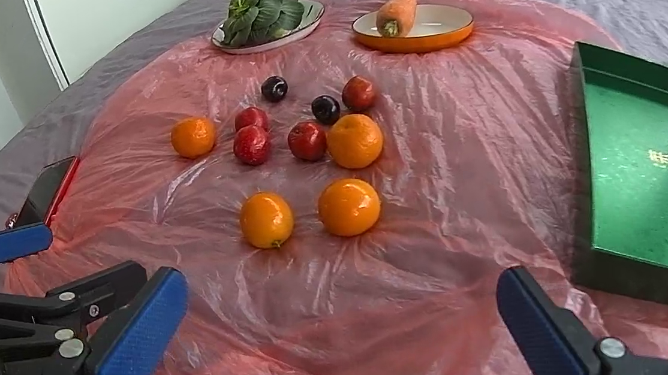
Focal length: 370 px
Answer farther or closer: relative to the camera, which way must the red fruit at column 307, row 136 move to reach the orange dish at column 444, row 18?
farther

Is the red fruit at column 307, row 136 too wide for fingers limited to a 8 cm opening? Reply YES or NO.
NO.

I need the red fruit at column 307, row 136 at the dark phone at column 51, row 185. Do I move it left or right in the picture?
left

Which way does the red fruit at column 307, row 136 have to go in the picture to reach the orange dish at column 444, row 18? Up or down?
up

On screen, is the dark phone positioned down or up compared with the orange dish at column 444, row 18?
down

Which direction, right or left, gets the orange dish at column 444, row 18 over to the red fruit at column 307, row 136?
left

